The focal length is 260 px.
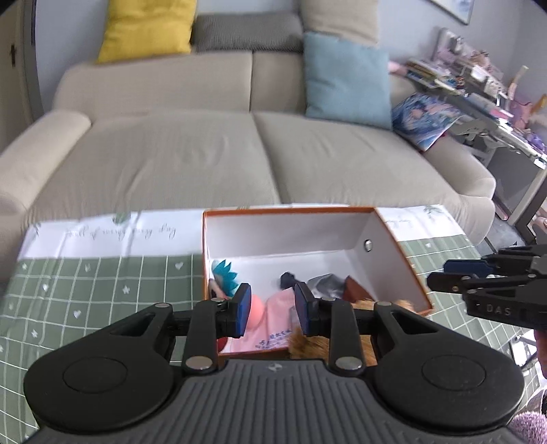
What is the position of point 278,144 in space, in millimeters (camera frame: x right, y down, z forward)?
(12, -261, 768)

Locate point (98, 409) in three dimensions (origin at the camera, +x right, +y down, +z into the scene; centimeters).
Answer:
(-3.9, 4.1, 3.6)

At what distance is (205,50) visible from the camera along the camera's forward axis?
869 mm

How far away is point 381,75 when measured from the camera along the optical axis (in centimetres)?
95.9

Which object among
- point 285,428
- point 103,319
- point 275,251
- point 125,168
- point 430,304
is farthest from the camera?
point 125,168

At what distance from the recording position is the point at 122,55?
745mm

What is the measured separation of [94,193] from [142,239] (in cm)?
23.8

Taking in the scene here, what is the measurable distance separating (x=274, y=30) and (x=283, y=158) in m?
0.701

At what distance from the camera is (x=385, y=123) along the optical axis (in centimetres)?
103.4

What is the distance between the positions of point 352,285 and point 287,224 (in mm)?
146

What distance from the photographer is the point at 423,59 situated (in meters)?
1.111

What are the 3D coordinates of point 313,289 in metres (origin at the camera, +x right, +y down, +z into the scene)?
(0.059, 0.092, 0.380)

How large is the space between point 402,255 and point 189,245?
36.9 cm

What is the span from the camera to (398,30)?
1004 mm

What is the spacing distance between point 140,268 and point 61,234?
0.799 ft

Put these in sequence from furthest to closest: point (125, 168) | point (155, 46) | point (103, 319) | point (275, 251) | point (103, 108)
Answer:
1. point (103, 108)
2. point (155, 46)
3. point (125, 168)
4. point (275, 251)
5. point (103, 319)

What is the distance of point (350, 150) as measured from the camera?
0.811 meters

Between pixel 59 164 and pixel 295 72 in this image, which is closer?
pixel 59 164

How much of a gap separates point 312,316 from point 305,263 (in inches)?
14.29

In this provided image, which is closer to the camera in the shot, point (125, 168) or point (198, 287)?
point (198, 287)

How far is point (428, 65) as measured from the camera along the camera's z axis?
1.050m

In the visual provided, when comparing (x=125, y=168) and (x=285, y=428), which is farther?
(x=125, y=168)

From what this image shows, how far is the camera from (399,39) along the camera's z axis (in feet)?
3.433
